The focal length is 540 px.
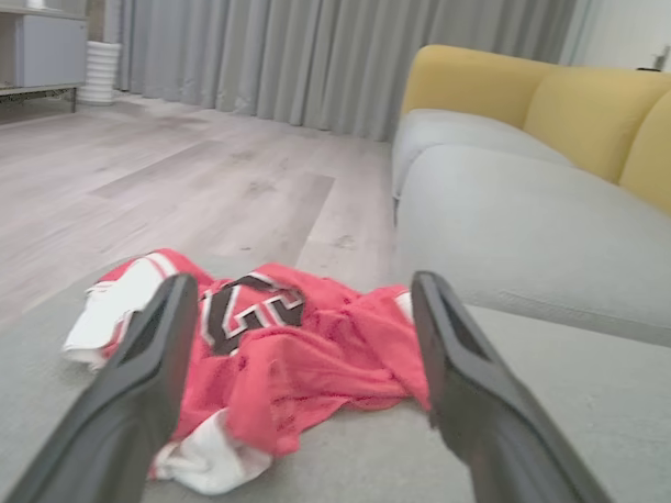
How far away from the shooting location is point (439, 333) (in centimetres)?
8.9

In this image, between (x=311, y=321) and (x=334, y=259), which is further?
(x=334, y=259)

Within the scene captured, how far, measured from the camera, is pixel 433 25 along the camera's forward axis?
3.504m

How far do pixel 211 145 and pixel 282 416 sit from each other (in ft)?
8.272

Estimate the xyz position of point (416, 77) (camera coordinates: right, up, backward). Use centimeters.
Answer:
(42.5, 92.0, -285.7)

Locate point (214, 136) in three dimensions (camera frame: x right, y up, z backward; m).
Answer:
(-0.649, 0.617, -2.844)

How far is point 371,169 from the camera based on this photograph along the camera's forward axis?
2.813 metres

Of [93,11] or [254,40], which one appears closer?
[93,11]

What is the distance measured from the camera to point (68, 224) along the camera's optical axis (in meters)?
1.420

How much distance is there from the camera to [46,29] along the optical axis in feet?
7.683

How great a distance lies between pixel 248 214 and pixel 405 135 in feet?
2.731

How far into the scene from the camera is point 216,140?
280.0 cm

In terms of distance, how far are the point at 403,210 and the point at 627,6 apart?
198.2cm

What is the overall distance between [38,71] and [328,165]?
1428 mm

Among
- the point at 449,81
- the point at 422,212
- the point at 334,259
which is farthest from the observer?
the point at 449,81

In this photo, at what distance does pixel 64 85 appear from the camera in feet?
8.506

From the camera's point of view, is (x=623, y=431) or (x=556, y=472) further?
(x=623, y=431)

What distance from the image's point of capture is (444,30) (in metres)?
3.509

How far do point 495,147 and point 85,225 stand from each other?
1.263m

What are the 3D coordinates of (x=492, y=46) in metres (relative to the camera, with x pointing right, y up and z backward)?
(1.010, 1.327, -3.517)

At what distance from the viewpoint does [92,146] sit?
2211mm

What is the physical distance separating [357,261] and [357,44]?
8.045 feet

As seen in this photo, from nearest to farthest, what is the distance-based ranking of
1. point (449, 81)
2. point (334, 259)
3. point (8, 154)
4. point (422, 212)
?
point (422, 212), point (334, 259), point (8, 154), point (449, 81)
